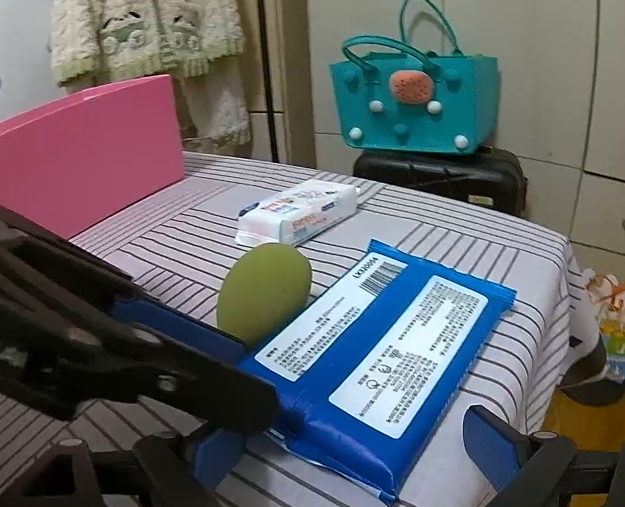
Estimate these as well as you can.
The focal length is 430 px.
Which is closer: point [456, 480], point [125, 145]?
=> point [456, 480]
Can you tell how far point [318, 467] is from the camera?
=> 13.8 cm
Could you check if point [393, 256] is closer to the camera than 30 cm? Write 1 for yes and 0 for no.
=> 1
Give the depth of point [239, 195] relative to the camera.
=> 37.3 cm
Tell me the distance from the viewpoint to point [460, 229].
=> 29.0 cm
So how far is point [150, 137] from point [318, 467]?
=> 34.5 cm
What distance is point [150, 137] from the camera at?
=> 38.2 cm
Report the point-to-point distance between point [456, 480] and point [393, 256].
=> 12.3 cm
